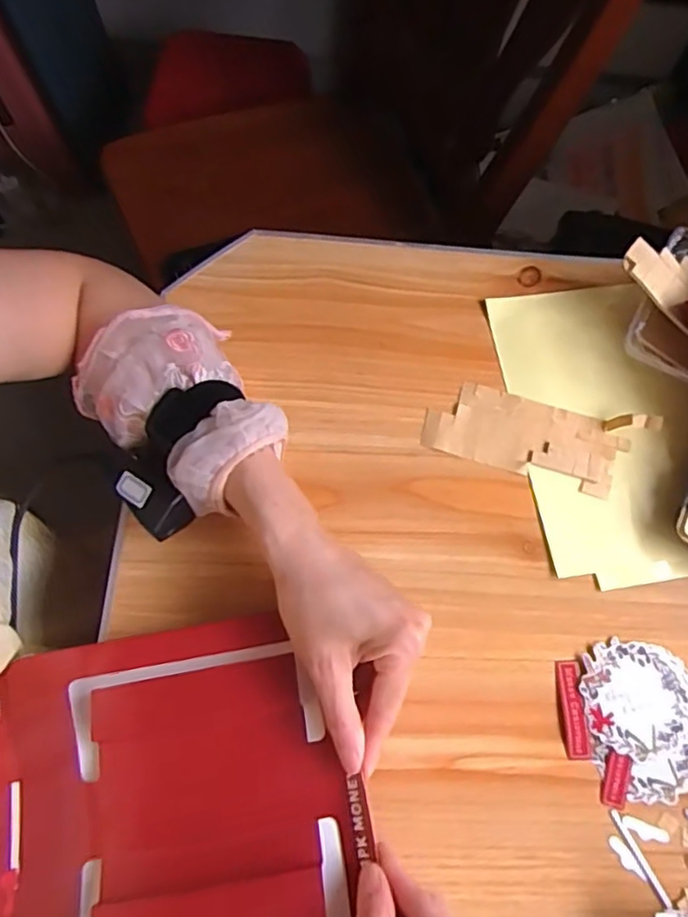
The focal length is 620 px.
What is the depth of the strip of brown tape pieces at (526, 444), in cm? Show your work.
Edge pixels: (425, 413), (630, 449)
Real size ≈ 15.3 cm
Apparent size = √((630 - 425)² + (449 - 413)²) = 208 px
Distance from the camera = focal length × real size / apparent size = 620 × 15.3 / 208 = 45.6 cm
